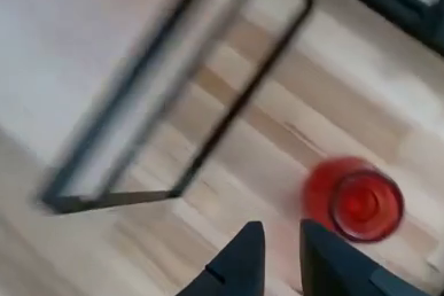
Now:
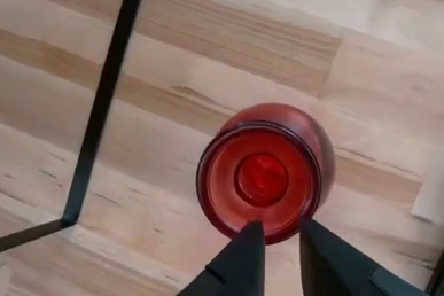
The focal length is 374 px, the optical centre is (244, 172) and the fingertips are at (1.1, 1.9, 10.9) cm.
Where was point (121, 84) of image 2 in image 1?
[248, 110]
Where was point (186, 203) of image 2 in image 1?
[266, 206]
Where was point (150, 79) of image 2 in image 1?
[271, 113]
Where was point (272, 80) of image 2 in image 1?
[357, 141]
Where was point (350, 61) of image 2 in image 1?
[415, 145]
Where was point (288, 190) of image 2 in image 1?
[375, 217]
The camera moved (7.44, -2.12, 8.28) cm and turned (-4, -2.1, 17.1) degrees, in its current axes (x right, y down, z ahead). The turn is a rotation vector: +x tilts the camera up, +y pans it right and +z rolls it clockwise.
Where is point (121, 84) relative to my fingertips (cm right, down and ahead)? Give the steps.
In image 1: (248, 110)
Lens distortion: small
Corrected for the turn = (248, 110) rotated by (4, 2.1, -17.1) degrees = (239, 83)
Shift in x = 239 - 121 = 118 px
Pixels from centre = 239 - 244 = -5 px
Depth = (focal length · move right - pixels from centre · move ahead) / shift = (374 · 7.44 - (-5) · 8.28) / 118 = (2782.56 - (-41.4)) / 118 = 2823.96 / 118 = 23.9 cm
Right of the camera ≈ -8.0 cm
Down from the camera ≈ -5.7 cm
Offset = (right, down, depth) - fingertips = (-8.0, -5.7, 23.9) - (1.1, 1.9, 10.9) = (-9.1, -7.6, 13.0) cm
Would the fingertips close on that exact spot? no
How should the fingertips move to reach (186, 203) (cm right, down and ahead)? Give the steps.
In image 1: (266, 206)
Lens distortion: small
Corrected for the turn = (266, 206) rotated by (4, 2.1, -17.1) degrees = (285, 170)
Shift in x = 285 - 186 = 99 px
Pixels from centre = 285 - 244 = 41 px
Depth = (focal length · move right - pixels from centre · move ahead) / shift = (374 · 7.44 - 41 · 8.28) / 99 = (2782.56 - 339.48) / 99 = 2443.08 / 99 = 24.7 cm
Right of the camera = (x - centre x) · depth / focal length = (186 - 244) · 24.7 / 374 = -3.8 cm
Down from the camera = (y - centre y) · depth / focal length = (203 - 172) · 24.7 / 374 = 2.0 cm
Offset = (right, down, depth) - fingertips = (-3.8, 2.0, 24.7) - (1.1, 1.9, 10.9) = (-4.9, 0.1, 13.8) cm
Would the fingertips close on that exact spot? no
